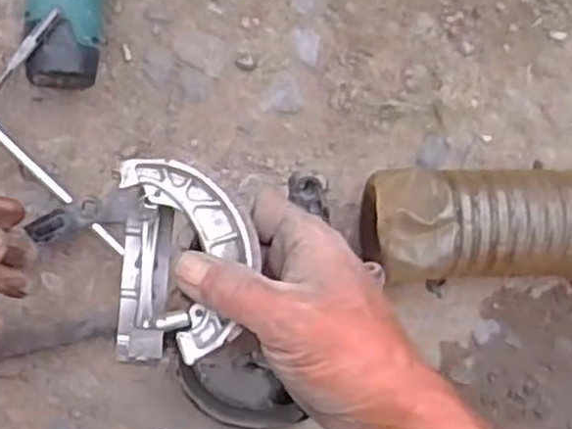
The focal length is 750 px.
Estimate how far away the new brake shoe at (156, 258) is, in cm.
36.7
